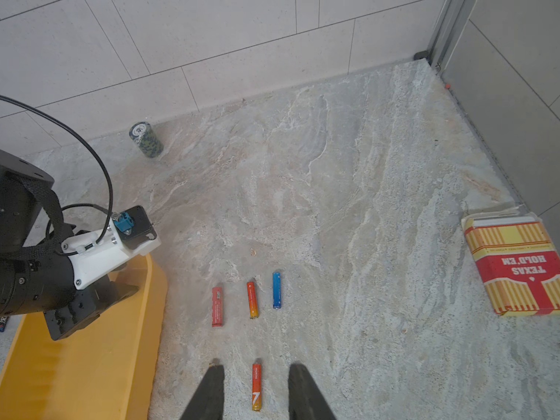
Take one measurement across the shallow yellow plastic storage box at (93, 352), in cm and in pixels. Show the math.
Physical size ≈ 17.4 cm
Edges: (13, 341), (156, 362)
Apparent size = √((156 - 13)² + (362 - 341)²) = 145 px
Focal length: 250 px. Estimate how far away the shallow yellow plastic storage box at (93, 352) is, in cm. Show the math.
Distance from the camera = focal length · physical size / apparent size = 250 · 17.4 / 145 = 30.0 cm
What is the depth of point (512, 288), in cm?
26.2
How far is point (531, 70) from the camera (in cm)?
33.1
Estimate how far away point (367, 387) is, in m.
0.267
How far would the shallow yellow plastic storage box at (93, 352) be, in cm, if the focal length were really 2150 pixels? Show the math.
Distance from the camera = focal length · physical size / apparent size = 2150 · 17.4 / 145 = 258.0 cm
